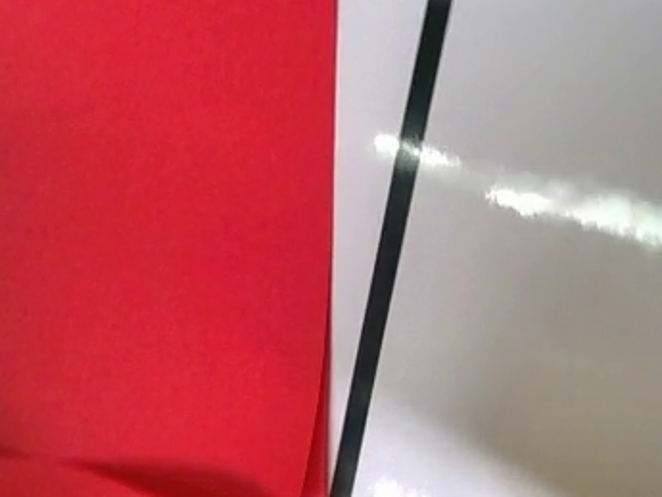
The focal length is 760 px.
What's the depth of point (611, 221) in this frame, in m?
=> 0.095 metres
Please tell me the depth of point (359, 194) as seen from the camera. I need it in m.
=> 0.115 metres
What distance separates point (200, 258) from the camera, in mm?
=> 135 millimetres
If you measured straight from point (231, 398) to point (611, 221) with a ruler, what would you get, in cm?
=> 7.2 centimetres
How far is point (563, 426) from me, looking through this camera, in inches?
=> 3.9 inches
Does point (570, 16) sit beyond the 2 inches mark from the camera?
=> Yes
